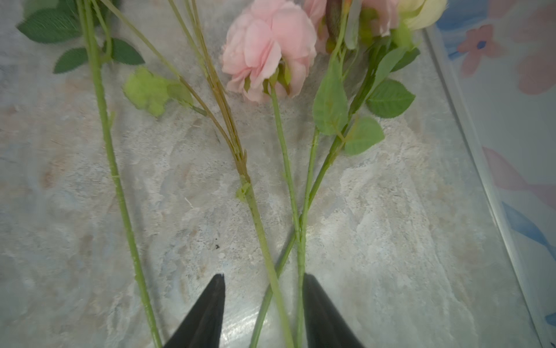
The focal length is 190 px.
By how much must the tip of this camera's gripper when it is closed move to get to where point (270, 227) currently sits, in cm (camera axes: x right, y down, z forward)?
(0.7, -0.4, 8.5)

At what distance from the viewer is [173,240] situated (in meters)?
0.172

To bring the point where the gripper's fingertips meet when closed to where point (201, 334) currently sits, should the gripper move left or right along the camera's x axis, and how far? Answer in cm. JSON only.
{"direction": "left", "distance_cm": 2.1}

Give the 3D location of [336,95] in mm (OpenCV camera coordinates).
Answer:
(57, -57, 152)

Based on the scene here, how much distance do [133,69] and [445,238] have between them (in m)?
0.336

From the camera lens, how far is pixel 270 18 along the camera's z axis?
131 mm

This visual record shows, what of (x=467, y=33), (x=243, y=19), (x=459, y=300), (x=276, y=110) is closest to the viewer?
(x=243, y=19)

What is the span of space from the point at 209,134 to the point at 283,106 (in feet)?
0.243

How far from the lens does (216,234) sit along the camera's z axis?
0.175 meters

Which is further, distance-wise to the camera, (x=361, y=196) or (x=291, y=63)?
(x=361, y=196)

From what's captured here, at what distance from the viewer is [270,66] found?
13.8 cm

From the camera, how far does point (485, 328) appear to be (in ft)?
0.632

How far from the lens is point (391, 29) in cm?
16.3

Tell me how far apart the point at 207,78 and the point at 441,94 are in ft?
0.783

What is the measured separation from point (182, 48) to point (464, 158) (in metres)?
0.299

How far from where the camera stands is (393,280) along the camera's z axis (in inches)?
7.37

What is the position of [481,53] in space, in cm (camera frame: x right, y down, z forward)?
(25.3, -13.0, 22.7)

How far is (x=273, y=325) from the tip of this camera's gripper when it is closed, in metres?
0.112

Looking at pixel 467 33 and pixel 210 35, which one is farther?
pixel 467 33

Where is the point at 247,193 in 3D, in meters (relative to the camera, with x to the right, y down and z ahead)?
(-0.013, 0.016, 0.167)

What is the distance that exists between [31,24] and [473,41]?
1.470ft

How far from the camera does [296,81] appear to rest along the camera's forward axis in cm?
15.4

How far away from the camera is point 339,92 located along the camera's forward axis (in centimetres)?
15.2

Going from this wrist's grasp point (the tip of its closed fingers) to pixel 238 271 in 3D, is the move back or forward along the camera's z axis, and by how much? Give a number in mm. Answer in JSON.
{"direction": "forward", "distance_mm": 81}

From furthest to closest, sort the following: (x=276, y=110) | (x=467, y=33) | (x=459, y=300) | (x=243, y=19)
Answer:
(x=467, y=33), (x=459, y=300), (x=276, y=110), (x=243, y=19)

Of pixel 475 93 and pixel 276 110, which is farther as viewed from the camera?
pixel 475 93
